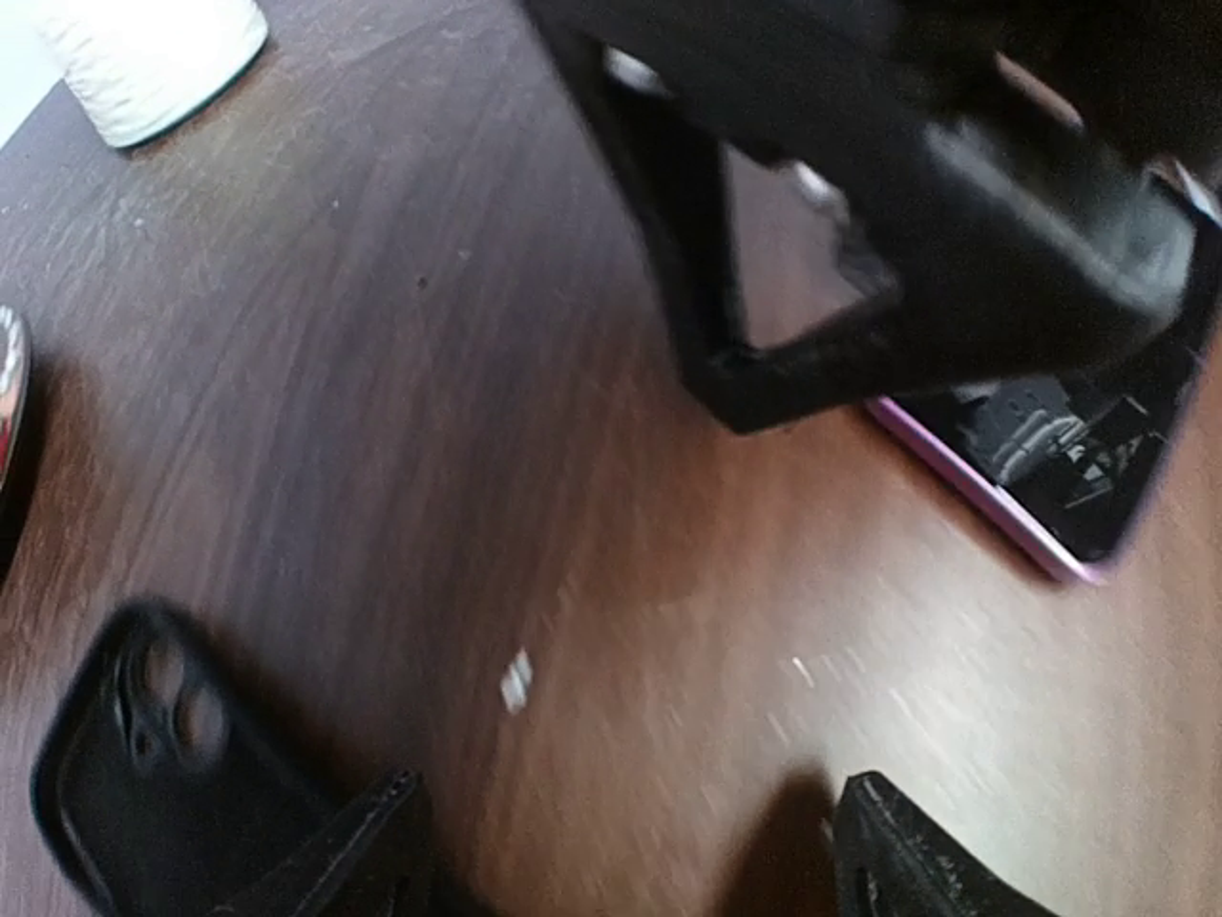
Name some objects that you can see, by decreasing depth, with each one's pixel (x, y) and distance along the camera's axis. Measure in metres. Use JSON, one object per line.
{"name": "pink smartphone", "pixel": [1066, 467], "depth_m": 0.108}
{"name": "black phone case", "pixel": [142, 822], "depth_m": 0.103}

